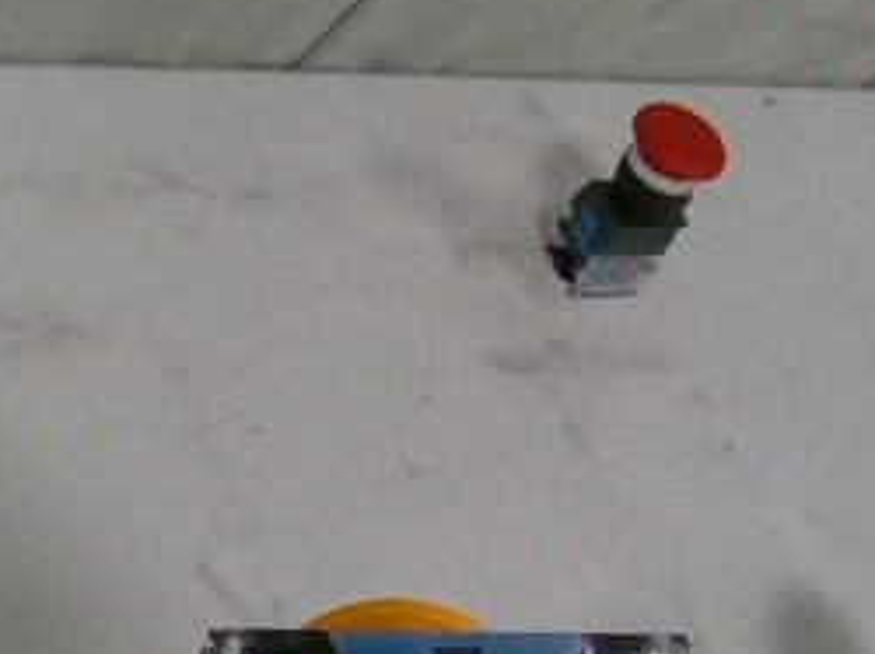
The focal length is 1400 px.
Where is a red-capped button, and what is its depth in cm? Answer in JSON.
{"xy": [677, 141], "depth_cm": 50.8}
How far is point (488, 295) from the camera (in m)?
0.538
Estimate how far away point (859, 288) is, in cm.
61.5
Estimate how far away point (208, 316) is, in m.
0.485
